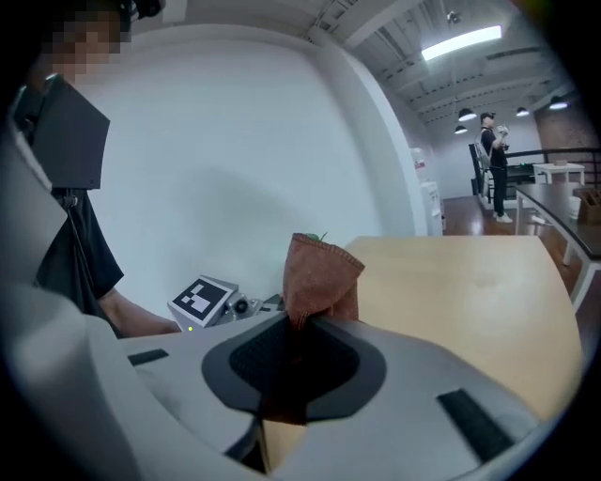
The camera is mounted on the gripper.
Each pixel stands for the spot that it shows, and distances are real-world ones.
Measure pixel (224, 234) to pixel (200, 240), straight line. 10.1 cm
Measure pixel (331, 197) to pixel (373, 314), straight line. 67.7 cm
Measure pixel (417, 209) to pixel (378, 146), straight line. 67.2 cm
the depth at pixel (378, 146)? 94.2 cm
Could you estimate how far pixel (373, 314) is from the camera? 35.2 cm
